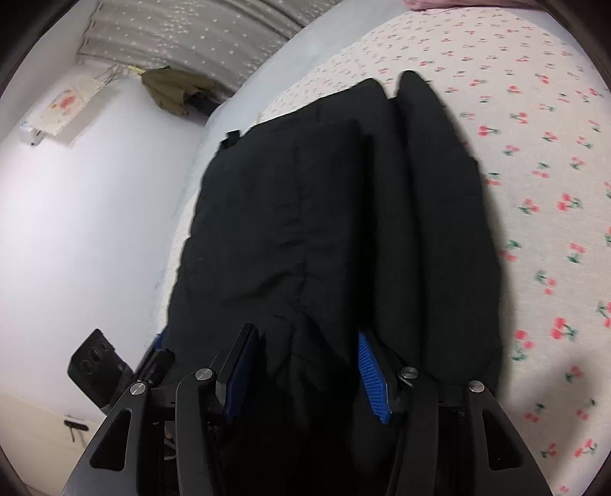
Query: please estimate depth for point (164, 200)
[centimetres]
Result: Around 138.9 cm.
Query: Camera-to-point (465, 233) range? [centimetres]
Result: Around 10.4 cm.
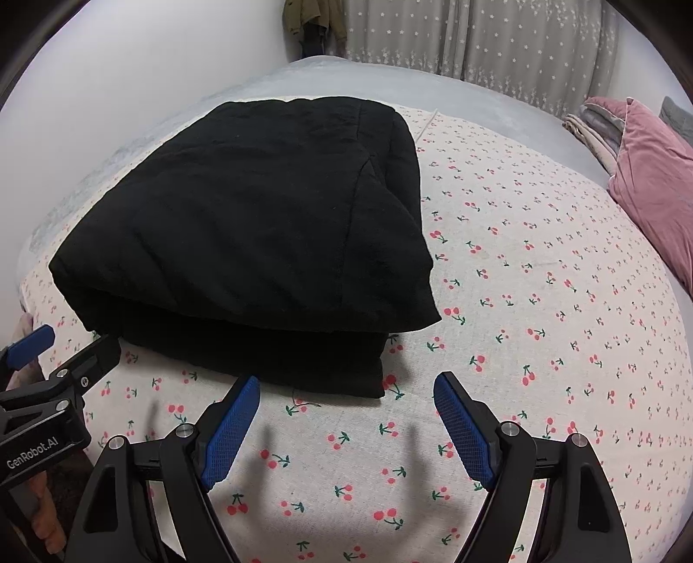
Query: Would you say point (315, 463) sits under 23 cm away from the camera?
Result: yes
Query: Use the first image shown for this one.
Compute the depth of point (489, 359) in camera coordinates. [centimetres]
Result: 7.8 cm from the camera.
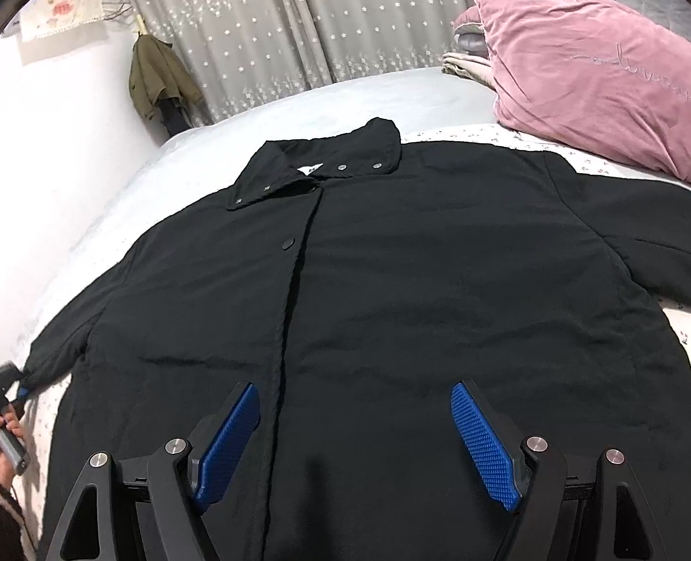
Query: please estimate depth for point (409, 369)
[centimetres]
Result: Approximately 16.1 cm.
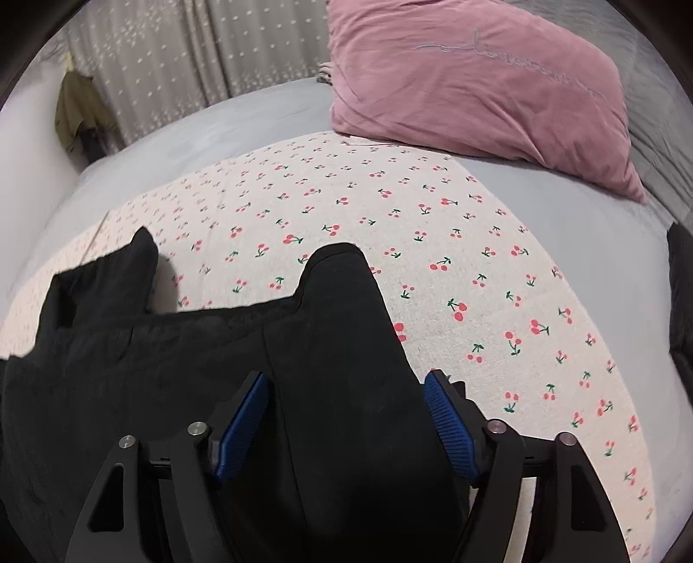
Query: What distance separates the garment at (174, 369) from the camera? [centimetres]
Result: Looks like 13.6 cm.
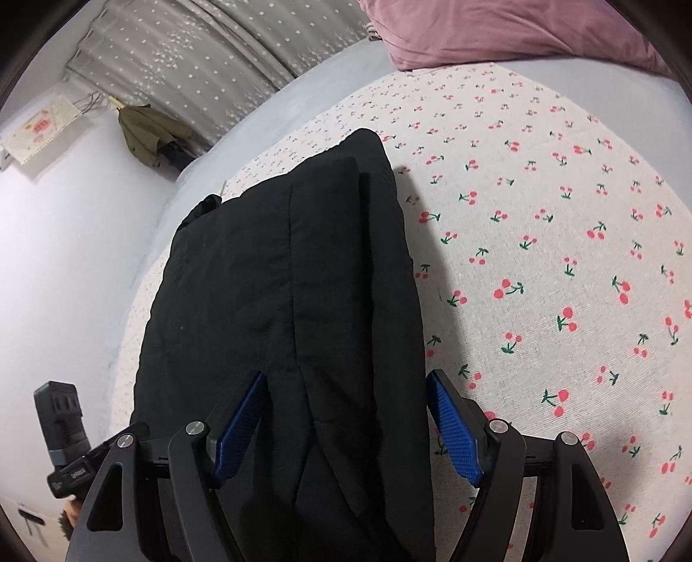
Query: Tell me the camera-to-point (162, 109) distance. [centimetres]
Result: Roughly 133.4 cm from the viewpoint.
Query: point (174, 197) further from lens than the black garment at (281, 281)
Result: yes
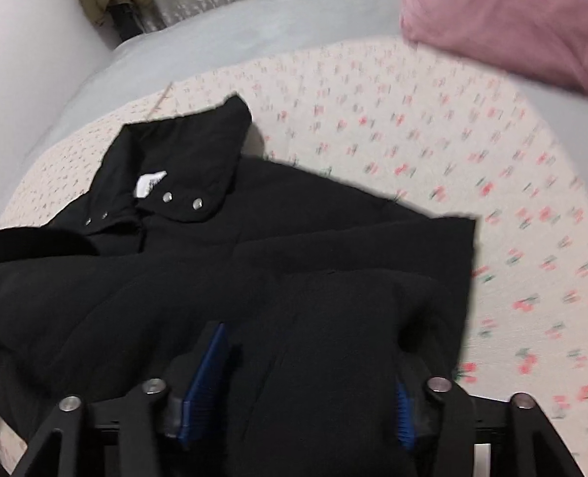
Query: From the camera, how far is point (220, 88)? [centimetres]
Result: Close to 46.7 cm.
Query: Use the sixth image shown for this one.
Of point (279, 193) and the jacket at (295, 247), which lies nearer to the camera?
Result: The jacket at (295, 247) sits closer.
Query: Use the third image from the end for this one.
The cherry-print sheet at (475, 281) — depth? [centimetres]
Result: Its depth is about 18.3 cm.
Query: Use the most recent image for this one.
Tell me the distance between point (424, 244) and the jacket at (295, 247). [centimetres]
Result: Close to 8.6 cm.
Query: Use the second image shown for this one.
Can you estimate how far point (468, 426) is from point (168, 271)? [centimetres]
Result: Roughly 15.3 cm.
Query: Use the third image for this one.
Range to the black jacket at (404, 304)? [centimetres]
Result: Around 19.6 cm.
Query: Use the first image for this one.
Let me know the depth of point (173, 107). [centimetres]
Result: Estimated at 142.8 cm.
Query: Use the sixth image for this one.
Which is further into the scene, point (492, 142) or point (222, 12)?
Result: Point (222, 12) is further.
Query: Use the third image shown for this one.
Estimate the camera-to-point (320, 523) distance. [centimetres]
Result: Approximately 10.8 cm.
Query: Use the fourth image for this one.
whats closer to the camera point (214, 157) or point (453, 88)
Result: Point (453, 88) is closest.
